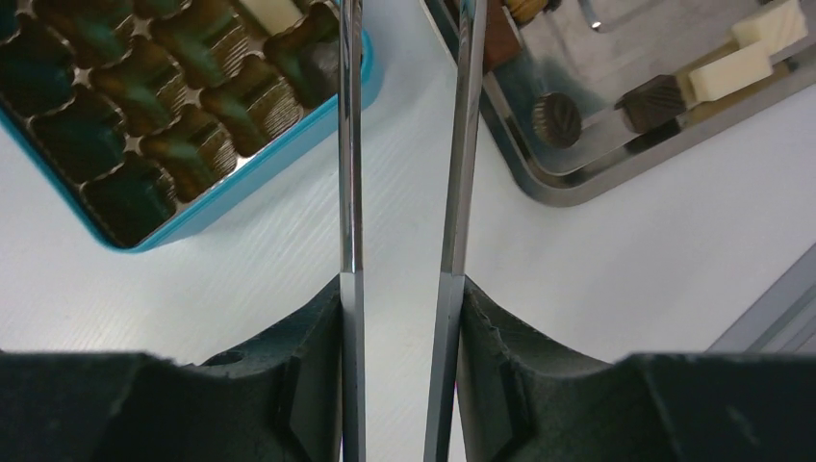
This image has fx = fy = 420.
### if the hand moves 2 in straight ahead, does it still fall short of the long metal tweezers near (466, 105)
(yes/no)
No

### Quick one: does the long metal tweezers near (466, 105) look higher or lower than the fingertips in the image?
Higher

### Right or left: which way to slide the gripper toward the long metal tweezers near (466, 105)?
Right

